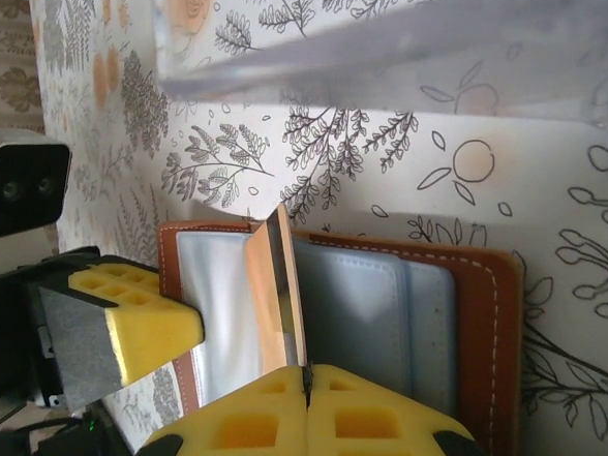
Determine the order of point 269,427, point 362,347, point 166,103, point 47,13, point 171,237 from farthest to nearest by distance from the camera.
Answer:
point 47,13 > point 166,103 > point 171,237 > point 362,347 > point 269,427

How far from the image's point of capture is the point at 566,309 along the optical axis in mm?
72

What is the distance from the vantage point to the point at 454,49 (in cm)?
8.3

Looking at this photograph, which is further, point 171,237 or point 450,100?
point 171,237

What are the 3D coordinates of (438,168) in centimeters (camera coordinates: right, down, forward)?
(3.0, -1.3, 8.9)

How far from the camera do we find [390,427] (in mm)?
70

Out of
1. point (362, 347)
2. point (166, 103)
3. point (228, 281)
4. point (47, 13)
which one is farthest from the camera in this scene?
point (47, 13)

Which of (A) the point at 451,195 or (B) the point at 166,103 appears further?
(B) the point at 166,103

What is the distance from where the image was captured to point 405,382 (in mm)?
90

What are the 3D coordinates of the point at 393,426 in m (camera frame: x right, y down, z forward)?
(0.015, 0.034, 0.069)

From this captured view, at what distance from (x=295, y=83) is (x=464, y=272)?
78 millimetres

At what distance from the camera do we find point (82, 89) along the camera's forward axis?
0.362 metres

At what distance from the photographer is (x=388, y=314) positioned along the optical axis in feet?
0.300

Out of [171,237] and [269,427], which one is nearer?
[269,427]

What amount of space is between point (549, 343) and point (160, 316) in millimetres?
141

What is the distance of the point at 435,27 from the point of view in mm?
86

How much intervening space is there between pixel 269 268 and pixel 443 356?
0.050 meters

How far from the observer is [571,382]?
0.073 meters

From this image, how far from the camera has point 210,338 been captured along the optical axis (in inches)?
6.79

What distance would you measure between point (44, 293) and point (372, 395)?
155mm

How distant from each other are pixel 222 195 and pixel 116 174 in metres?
0.171

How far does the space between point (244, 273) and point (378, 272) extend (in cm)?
6.6

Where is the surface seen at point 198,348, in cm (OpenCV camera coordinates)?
(-4.9, 5.5, 18.4)
